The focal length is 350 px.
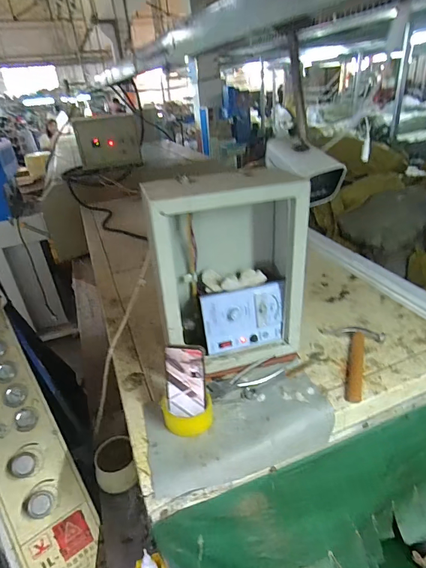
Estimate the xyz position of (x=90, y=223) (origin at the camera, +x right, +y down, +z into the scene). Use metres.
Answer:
(-0.628, -0.312, 1.781)

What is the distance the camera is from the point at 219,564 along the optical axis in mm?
653

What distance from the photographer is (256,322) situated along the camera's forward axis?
31.21 inches

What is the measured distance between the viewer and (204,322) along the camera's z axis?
2.514 feet

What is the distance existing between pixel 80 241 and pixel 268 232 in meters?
1.61

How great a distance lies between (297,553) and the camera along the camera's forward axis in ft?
2.28

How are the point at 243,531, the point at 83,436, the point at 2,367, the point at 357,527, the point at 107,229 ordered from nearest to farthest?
1. the point at 243,531
2. the point at 357,527
3. the point at 2,367
4. the point at 83,436
5. the point at 107,229

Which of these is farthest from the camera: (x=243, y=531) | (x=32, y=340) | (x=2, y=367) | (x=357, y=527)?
(x=32, y=340)

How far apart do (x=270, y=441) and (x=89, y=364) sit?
3.505 ft

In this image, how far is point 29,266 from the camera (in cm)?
229.2

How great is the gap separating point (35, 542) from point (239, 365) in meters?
0.63

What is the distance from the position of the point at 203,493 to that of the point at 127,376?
304 millimetres

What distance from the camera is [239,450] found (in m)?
0.63

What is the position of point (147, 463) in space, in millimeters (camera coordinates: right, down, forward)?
(-115, 315, 610)

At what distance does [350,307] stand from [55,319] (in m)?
2.12

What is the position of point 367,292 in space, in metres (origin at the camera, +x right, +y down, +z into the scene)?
(0.458, 0.024, 1.032)

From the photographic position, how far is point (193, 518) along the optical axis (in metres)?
0.62

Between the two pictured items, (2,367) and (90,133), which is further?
(90,133)

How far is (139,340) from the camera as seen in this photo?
94.6 cm

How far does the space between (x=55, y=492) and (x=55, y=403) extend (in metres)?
0.41

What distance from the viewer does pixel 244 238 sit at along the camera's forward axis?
0.84 m

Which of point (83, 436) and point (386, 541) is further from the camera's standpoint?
point (83, 436)

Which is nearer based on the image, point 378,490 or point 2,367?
point 378,490
